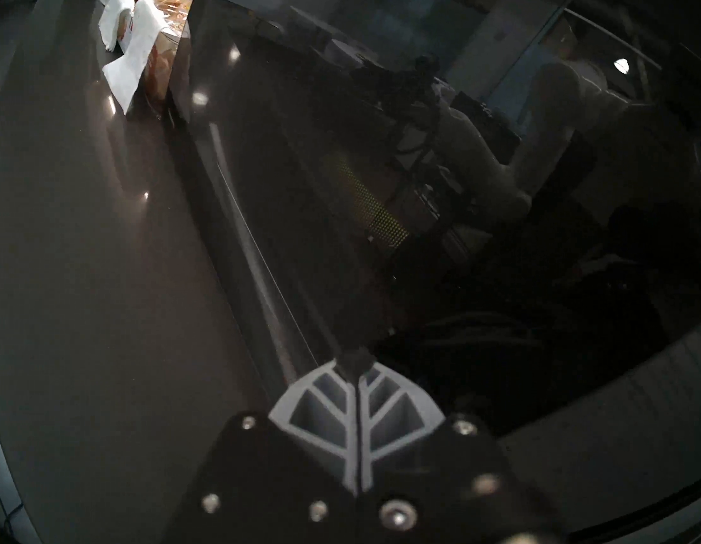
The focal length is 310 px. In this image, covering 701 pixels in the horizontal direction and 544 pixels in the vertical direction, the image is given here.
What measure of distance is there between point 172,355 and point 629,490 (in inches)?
10.75

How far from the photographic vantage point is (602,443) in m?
0.111

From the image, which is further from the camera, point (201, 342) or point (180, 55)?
point (180, 55)

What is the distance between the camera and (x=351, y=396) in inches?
3.55

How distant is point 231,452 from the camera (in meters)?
0.064

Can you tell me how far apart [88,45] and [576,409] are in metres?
0.761

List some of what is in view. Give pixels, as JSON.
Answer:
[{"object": "plate", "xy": [375, 201]}]

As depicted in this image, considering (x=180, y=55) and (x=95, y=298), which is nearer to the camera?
(x=95, y=298)

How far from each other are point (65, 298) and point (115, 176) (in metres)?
0.146

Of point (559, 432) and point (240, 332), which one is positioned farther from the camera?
point (240, 332)

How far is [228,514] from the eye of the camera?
0.049 meters

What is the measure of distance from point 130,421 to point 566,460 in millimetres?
236

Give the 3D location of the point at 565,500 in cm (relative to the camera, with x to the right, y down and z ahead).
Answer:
(10.7, 11.4, 12.5)

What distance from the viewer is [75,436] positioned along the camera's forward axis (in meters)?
0.141

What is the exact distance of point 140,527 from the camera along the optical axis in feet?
0.428

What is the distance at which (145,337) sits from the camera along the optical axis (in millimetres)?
201

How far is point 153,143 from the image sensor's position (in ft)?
1.078

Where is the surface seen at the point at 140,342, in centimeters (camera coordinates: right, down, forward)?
(-14.3, 4.8, 19.7)
